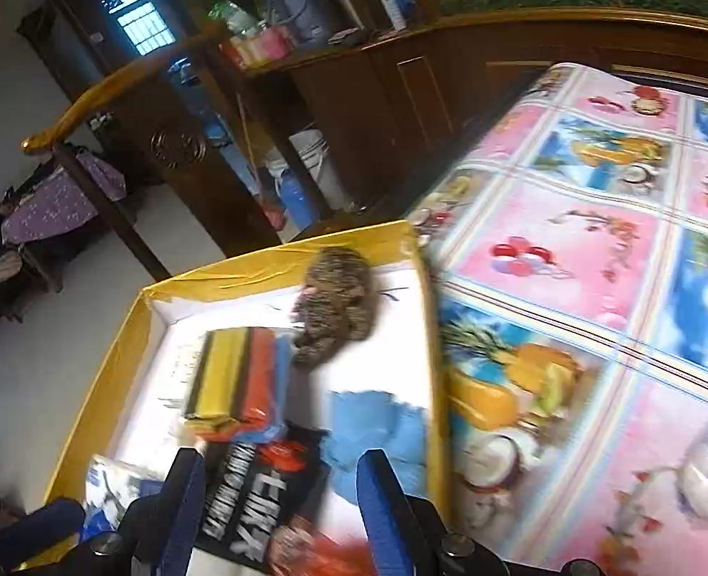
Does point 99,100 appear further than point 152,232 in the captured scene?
No

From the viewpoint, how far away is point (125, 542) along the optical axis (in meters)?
0.07

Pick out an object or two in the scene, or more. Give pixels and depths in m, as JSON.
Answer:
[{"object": "patterned tablecloth", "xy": [643, 294], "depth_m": 0.244}]

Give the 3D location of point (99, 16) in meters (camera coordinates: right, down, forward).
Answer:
(-1.927, -2.352, 2.693)

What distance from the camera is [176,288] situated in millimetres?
348

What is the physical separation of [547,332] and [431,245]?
122 millimetres

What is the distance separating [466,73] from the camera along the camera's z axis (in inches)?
51.78

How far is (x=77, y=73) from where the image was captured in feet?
11.30

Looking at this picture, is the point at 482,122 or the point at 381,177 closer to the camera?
the point at 482,122

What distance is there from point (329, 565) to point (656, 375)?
0.20 metres

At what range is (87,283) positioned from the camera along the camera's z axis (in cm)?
276.7

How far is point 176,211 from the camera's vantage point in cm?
296.9

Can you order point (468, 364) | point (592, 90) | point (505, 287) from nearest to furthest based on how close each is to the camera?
point (468, 364), point (505, 287), point (592, 90)

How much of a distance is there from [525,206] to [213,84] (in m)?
2.10

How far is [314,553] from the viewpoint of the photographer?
15.9 centimetres

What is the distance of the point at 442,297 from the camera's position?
301mm

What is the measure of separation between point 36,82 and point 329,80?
4141 millimetres

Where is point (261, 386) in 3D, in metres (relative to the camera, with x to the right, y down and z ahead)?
(-0.049, 0.052, 0.225)
